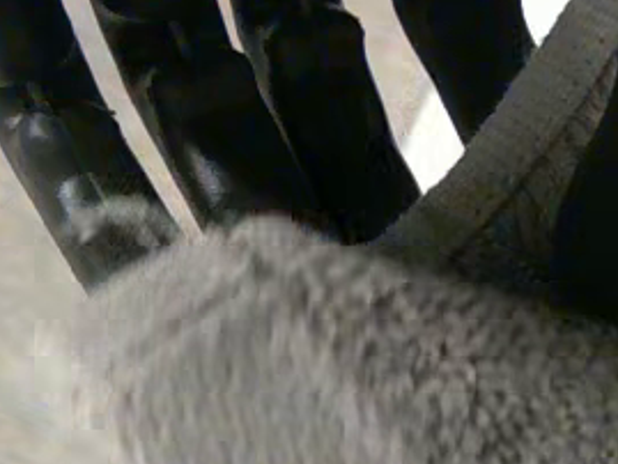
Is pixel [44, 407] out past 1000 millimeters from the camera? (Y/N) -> N
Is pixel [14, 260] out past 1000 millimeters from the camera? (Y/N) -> N
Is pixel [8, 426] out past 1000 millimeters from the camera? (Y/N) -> N
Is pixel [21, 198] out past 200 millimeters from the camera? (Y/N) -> Y
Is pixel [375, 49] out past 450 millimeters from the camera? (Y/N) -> Y
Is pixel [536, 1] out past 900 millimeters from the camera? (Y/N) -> N
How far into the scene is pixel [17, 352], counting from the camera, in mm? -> about 605 millimeters
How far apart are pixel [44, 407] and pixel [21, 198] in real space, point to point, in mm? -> about 138 millimeters
